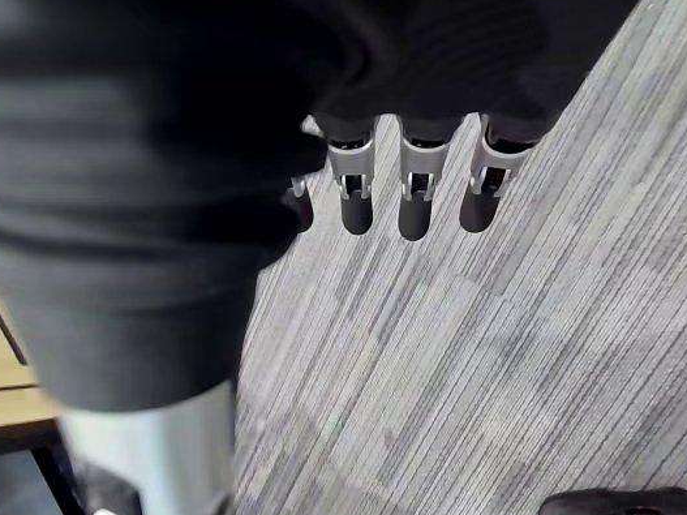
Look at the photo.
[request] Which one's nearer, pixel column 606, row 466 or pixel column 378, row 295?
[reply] Pixel column 606, row 466, it seems.
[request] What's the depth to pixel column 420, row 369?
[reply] 0.649 m, roughly.
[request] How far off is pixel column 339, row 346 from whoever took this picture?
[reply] Close to 0.746 m.
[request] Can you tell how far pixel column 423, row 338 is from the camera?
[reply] I'd say 0.649 m.
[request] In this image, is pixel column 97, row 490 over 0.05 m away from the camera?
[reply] Yes
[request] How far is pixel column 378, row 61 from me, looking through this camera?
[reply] 0.066 m or so.
